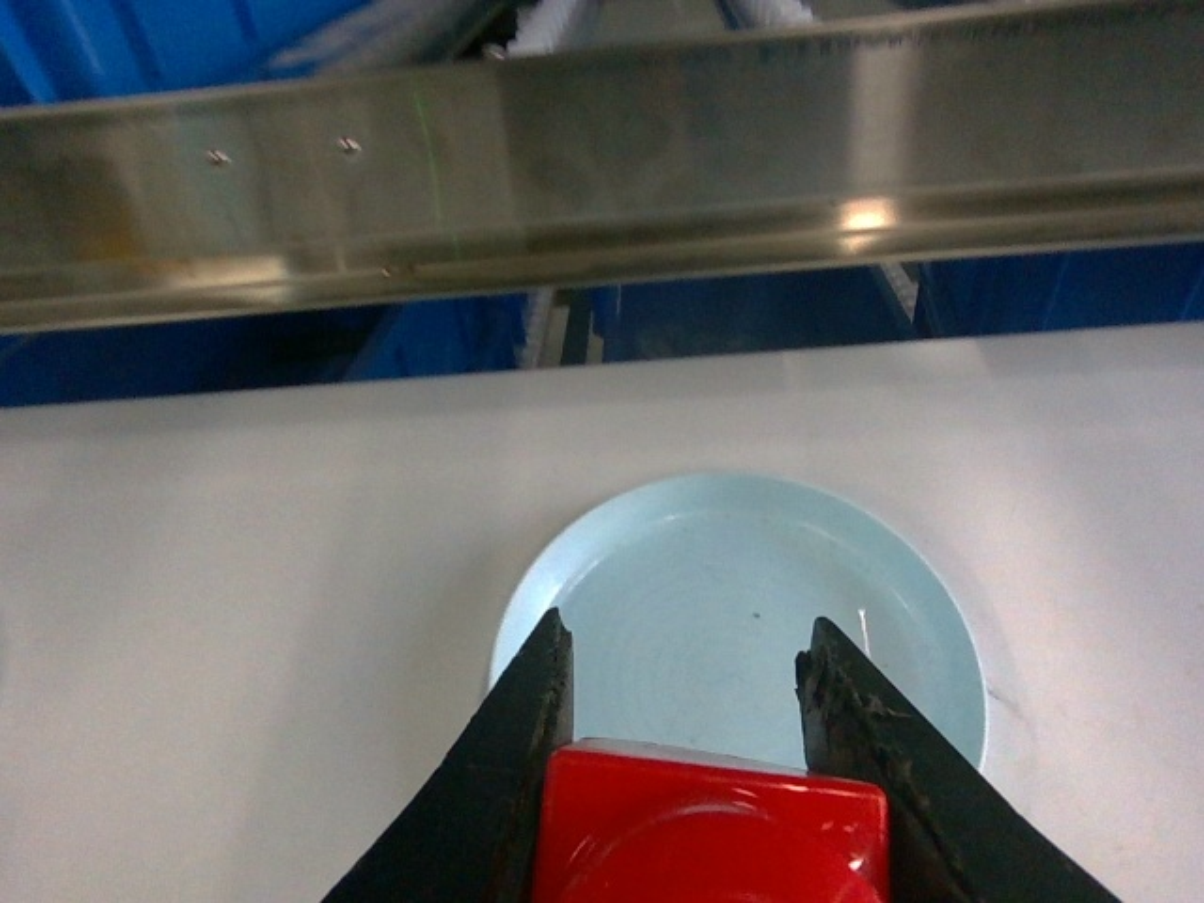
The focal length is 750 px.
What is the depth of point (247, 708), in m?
0.316
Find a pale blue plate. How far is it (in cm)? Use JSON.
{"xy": [734, 623], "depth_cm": 31.4}
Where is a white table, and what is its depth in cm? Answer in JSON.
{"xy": [228, 567], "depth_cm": 36.5}
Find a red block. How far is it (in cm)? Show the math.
Position in the image: (713, 828)
Endpoints: (542, 825), (888, 825)
Span in the image = 888 - 542 = 346 px
Real span: about 3.2 cm
Depth = focal length * real span / span in the image = 750 * 3.2 / 346 = 6.9 cm
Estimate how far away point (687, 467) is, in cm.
37.7
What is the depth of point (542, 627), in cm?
9.0
